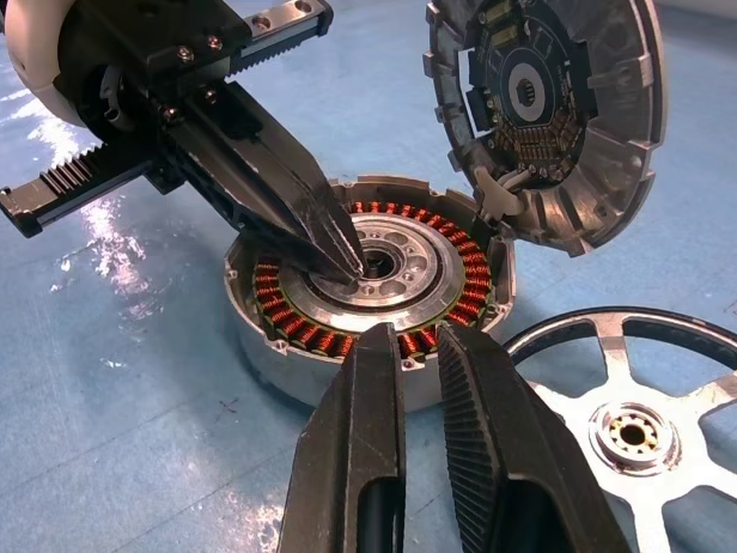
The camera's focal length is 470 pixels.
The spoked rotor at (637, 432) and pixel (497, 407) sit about 7.3 centimetres from each other.
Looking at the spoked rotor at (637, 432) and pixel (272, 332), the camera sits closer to the spoked rotor at (637, 432).
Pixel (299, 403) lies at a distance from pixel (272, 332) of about 3.1 centimetres.
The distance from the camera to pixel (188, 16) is 13.4 centimetres.
